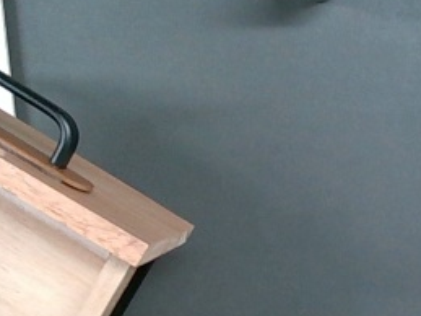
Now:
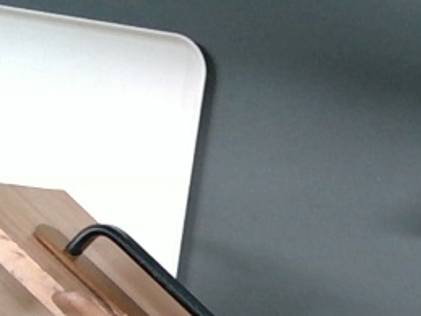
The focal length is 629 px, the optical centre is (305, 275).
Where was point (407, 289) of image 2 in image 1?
[248, 83]
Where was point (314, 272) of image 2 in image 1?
[153, 87]
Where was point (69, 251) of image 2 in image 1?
out of view
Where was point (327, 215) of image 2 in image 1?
[152, 24]
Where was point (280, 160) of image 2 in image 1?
out of view
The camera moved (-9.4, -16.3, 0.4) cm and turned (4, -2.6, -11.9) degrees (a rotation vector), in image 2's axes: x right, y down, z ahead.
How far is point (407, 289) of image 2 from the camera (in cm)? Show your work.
In image 1: (248, 83)
Lens distortion: small
Corrected for the turn = (248, 83) rotated by (-4, 2.6, 11.9) degrees = (313, 126)
Disparity in y = 126 - 289 = -163 px
Pixels from centre = 126 - 275 = -149 px
Depth = (focal length * move down - pixels from centre * move ahead) / disparity = (629 * (-16.3) - (-149) * 0.4) / (-163) = (-10252.7 - (-59.6)) / (-163) = -10193.1 / (-163) = 62.5 cm
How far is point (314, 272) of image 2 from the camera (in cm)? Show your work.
In image 1: (153, 87)
Lens distortion: small
Corrected for the turn = (153, 87) rotated by (-4, 2.6, 11.9) degrees = (222, 112)
Disparity in y = 112 - 272 = -160 px
Pixels from centre = 112 - 275 = -163 px
Depth = (focal length * move down - pixels from centre * move ahead) / disparity = (629 * (-16.3) - (-163) * 0.4) / (-160) = (-10252.7 - (-65.2)) / (-160) = -10187.5 / (-160) = 63.7 cm
